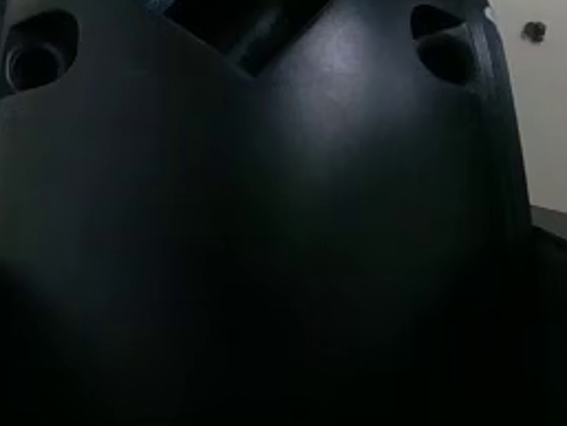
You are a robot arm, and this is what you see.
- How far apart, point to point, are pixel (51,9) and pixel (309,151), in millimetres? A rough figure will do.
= 29
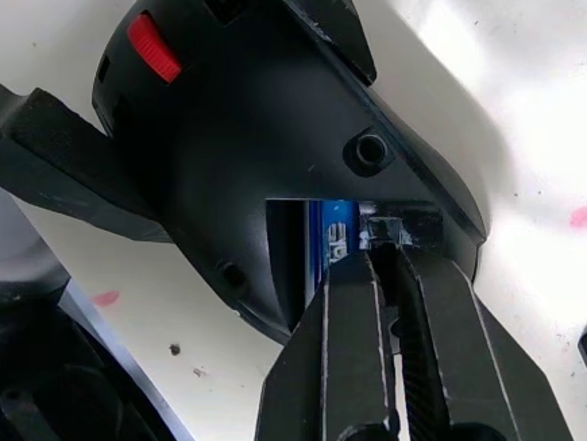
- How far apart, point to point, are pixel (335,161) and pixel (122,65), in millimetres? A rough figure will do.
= 57
